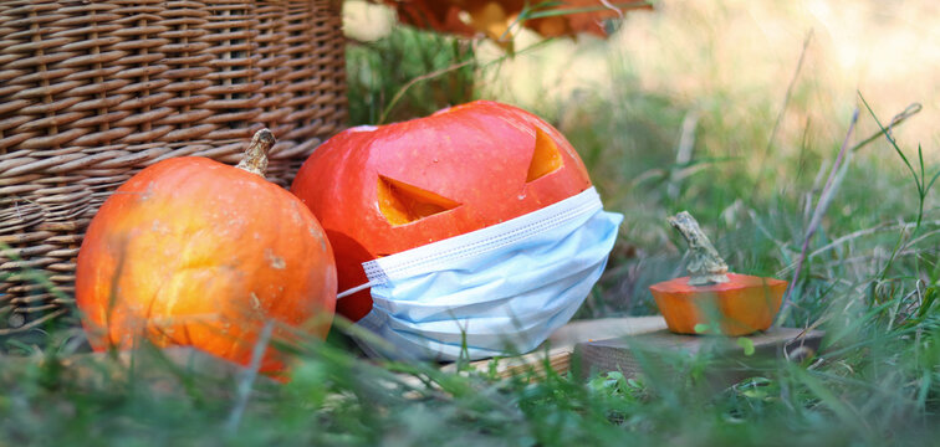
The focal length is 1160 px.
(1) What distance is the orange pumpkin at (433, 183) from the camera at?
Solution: 69.2cm.
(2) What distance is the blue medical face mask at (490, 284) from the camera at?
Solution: 68.7cm.
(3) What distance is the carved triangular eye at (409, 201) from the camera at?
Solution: 72.1cm.
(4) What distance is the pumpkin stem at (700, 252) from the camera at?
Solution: 72.5cm.
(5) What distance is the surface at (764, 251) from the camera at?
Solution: 85.6cm.
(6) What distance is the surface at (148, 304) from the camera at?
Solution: 60.6cm.
